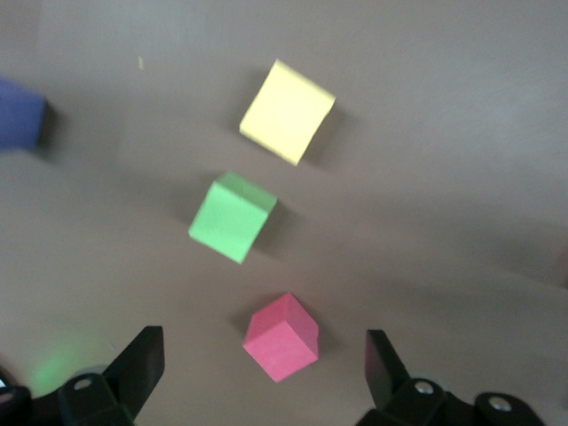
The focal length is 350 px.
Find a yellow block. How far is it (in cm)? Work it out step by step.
Pixel: (282, 119)
Opposite edges: (265, 147), (307, 78)
Span in the image = sqrt((307 - 265)^2 + (147 - 78)^2) = 81 px
Real span: about 6.7 cm
Depth = focal length * real span / span in the image = 350 * 6.7 / 81 = 29.0 cm
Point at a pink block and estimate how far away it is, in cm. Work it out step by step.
Pixel: (280, 341)
Opposite edges: (259, 310), (305, 366)
Span in the image = sqrt((305 - 259)^2 + (366 - 310)^2) = 72 px
Real span: about 8.2 cm
Depth = focal length * real span / span in the image = 350 * 8.2 / 72 = 39.9 cm
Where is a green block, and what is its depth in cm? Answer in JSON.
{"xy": [232, 216], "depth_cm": 32.6}
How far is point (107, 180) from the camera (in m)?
0.386
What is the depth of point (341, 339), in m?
0.426
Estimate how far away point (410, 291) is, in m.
0.398
